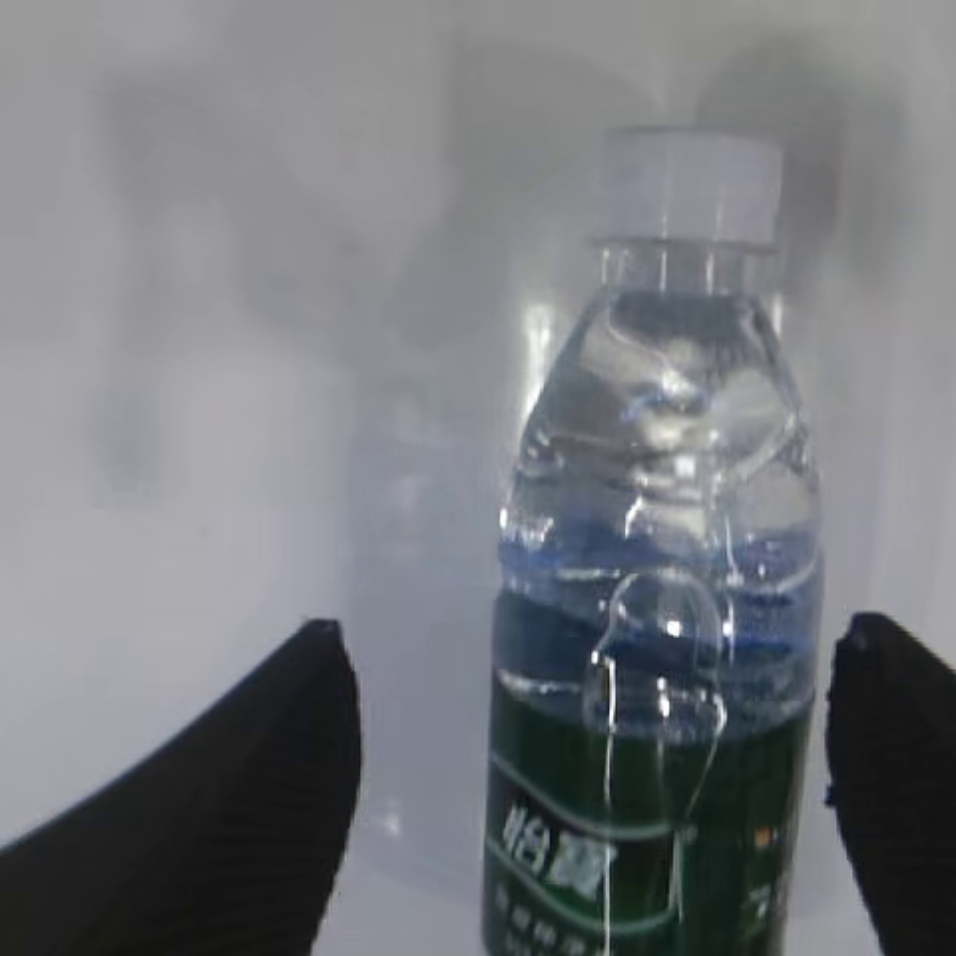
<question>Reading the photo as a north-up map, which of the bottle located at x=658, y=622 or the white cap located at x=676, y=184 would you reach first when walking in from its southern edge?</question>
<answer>the bottle</answer>
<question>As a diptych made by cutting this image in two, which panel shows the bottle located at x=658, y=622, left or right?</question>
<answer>right</answer>
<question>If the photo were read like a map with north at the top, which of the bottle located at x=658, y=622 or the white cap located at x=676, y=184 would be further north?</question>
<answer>the white cap</answer>
